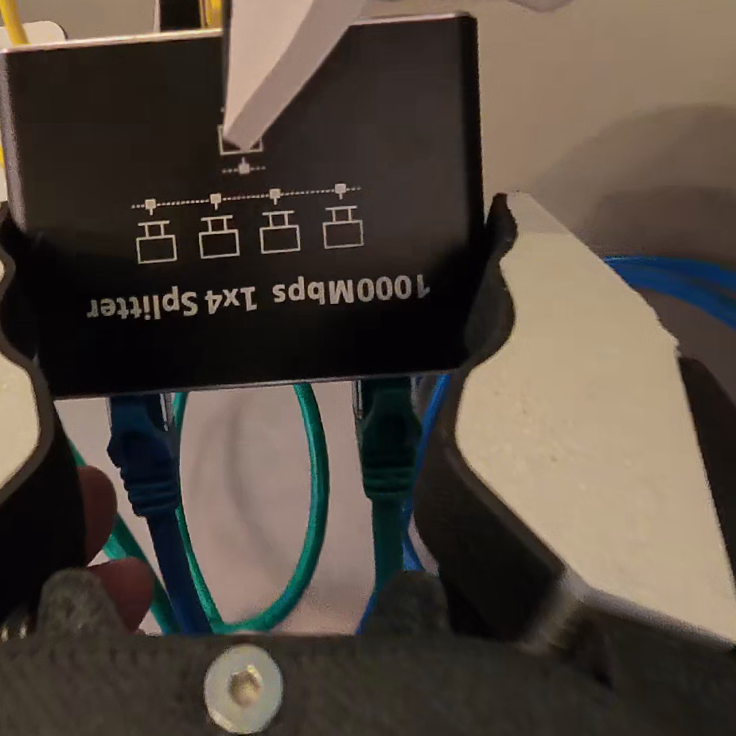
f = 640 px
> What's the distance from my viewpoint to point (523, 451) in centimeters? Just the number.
7.9
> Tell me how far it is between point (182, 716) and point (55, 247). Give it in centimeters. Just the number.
8.0
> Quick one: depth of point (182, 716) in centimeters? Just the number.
5.2
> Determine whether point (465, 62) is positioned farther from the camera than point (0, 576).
Yes.
